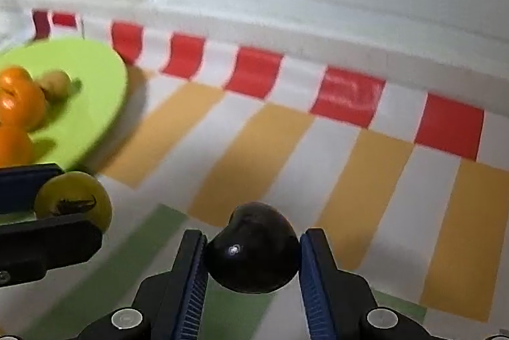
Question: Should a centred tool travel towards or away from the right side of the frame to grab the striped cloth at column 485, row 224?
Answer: towards

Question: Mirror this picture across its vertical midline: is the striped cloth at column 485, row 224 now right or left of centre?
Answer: left

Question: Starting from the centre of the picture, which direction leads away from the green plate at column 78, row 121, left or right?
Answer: right

